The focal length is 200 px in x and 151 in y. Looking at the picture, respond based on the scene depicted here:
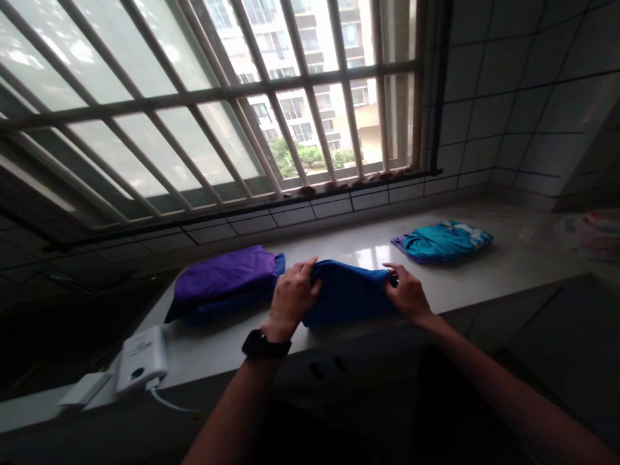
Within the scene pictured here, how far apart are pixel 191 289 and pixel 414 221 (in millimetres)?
709

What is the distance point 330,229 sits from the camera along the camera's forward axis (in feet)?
2.500

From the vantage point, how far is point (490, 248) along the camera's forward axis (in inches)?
19.96

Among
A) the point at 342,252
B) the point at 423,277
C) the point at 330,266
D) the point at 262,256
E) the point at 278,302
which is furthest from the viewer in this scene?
the point at 342,252

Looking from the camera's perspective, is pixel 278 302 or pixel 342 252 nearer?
pixel 278 302

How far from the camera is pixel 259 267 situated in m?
0.528

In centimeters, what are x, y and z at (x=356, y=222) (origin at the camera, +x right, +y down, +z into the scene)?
(18.2, -5.2, 76.5)

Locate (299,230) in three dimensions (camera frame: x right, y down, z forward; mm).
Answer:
(-35, -10, 784)

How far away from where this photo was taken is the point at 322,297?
1.246 feet

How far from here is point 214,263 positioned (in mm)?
571

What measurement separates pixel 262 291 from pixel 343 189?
0.508 meters

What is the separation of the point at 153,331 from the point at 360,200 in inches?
29.60

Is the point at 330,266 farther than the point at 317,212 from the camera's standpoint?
No

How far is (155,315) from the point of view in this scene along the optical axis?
0.586 metres

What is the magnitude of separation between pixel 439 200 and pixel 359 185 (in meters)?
0.345

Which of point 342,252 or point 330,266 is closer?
point 330,266

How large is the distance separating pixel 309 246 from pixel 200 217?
0.390 metres

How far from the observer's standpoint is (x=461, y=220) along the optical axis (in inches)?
25.48

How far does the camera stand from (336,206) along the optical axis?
30.18 inches

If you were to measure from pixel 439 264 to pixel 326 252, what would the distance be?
1.253 ft

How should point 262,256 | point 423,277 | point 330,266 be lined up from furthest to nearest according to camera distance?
point 262,256
point 423,277
point 330,266

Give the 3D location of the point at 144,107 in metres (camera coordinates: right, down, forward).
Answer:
(-0.381, -0.388, 0.561)

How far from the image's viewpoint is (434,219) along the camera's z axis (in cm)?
68.6
